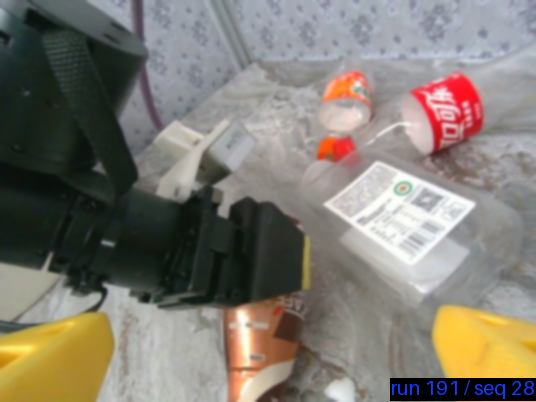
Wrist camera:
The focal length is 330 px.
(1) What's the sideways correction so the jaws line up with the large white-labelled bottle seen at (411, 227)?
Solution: 9.1 centimeters right
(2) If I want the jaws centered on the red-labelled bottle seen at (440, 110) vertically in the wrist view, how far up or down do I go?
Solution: 2.4 centimeters up
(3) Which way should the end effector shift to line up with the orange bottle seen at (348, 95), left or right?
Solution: right
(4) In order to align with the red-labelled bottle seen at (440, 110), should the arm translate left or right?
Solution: right
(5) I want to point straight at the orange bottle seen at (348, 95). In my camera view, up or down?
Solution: up
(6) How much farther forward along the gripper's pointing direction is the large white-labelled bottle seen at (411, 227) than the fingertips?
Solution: 11.5 centimeters
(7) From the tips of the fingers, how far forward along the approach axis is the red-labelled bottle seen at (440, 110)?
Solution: 21.6 centimeters
